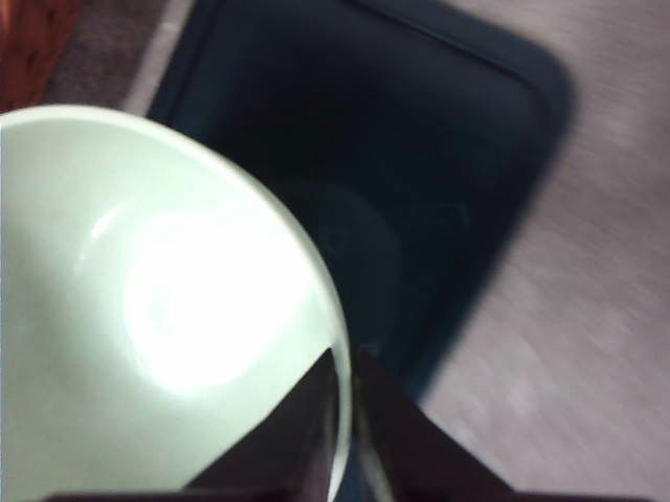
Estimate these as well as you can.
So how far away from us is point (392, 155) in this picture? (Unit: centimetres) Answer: 19.1 centimetres
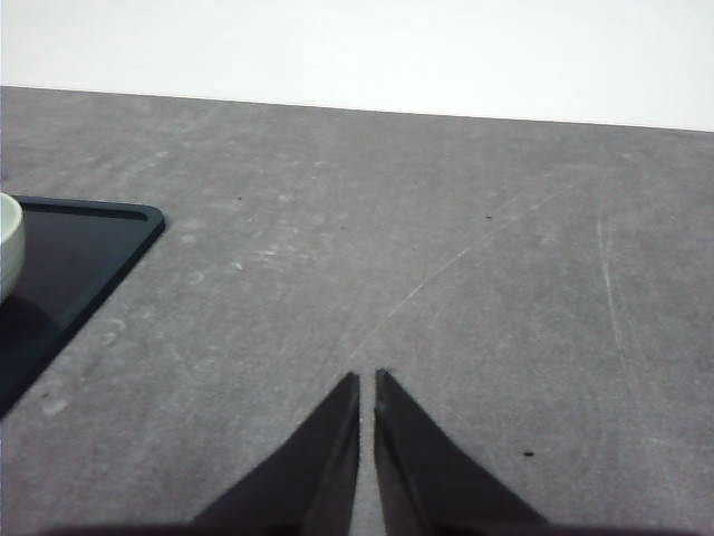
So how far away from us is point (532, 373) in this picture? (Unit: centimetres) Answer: 29.2 centimetres
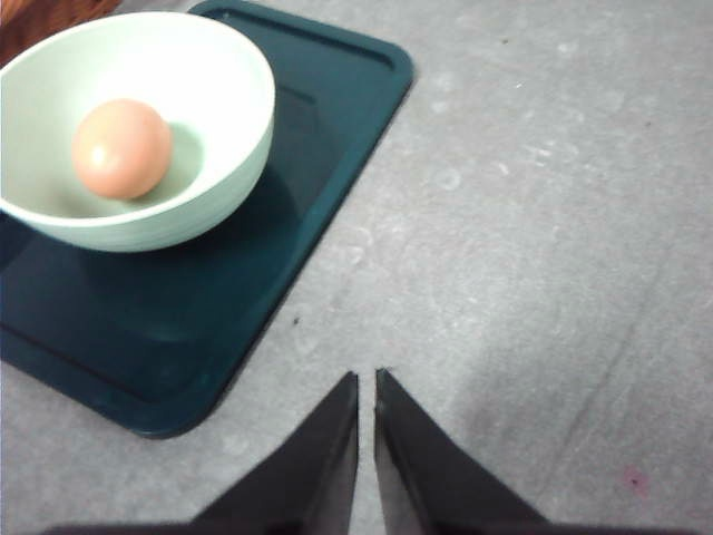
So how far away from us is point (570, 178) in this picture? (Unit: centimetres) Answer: 28.3 centimetres
